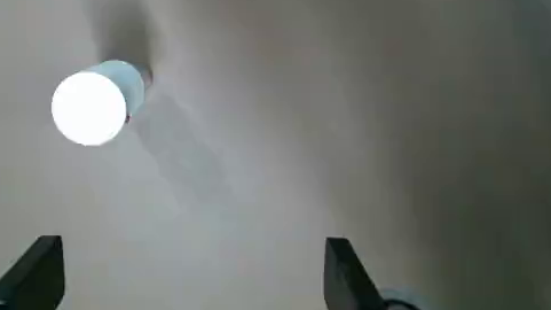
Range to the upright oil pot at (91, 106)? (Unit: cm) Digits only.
36
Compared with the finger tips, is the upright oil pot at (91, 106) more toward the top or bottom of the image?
top
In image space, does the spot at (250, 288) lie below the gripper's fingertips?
yes
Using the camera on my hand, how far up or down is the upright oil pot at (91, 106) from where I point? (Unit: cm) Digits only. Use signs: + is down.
-2
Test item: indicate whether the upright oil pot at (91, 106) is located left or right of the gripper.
left
